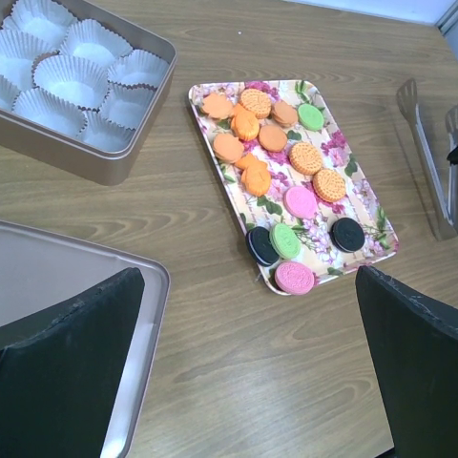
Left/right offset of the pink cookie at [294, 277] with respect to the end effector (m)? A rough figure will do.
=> From here, 0.05 m right.
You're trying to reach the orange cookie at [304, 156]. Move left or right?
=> Right, as far as I can tell.
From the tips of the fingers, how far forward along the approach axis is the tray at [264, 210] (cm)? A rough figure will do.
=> Something like 23 cm.
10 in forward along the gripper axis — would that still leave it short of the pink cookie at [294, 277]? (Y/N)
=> N.
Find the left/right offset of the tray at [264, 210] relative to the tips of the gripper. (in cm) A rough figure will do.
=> 2 cm right, roughly.
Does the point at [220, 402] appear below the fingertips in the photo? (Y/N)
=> Y.
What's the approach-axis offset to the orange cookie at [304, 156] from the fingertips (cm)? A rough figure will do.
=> 32 cm or so.
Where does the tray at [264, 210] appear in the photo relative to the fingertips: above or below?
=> The tray at [264, 210] appears above the fingertips in the photo.
